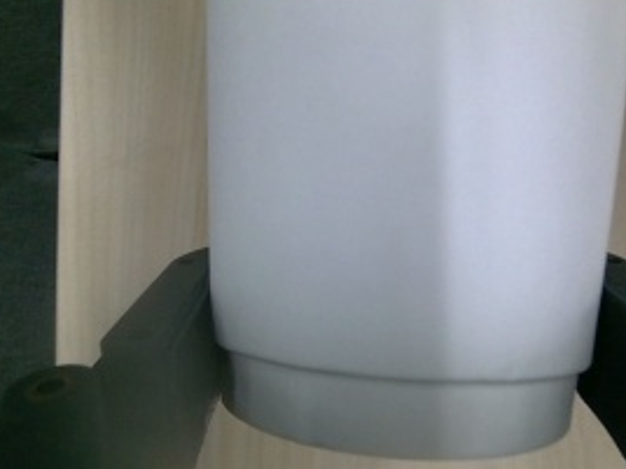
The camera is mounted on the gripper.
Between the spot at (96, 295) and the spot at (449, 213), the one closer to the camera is the spot at (449, 213).
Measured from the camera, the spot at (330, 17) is 6.4 centimeters away.
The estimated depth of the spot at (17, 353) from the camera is 29.2 centimeters.
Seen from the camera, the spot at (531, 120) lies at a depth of 6.4 centimeters.
